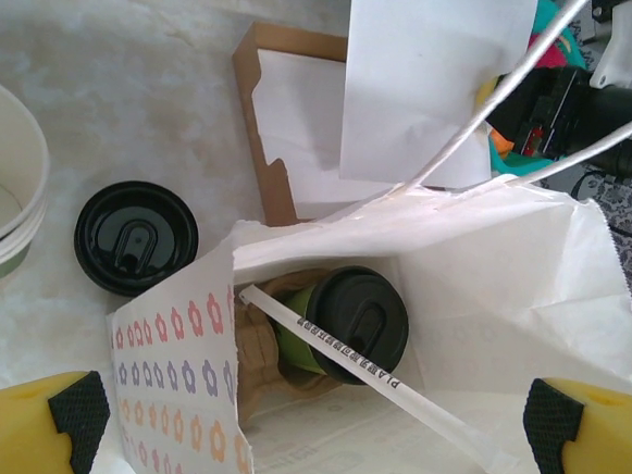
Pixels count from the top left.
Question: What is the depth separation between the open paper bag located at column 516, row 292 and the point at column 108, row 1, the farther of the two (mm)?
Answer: Around 133 mm deeper.

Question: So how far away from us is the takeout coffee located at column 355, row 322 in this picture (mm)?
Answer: 308 mm, roughly.

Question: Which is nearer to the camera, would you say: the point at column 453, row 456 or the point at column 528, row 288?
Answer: The point at column 453, row 456 is closer to the camera.

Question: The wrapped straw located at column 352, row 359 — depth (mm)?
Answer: Maybe 257 mm.

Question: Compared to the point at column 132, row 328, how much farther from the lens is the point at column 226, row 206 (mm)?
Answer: That's about 169 mm.

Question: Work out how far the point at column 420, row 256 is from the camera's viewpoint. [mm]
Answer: Its depth is about 338 mm.

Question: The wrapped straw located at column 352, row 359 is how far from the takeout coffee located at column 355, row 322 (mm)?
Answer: Straight line: 52 mm.

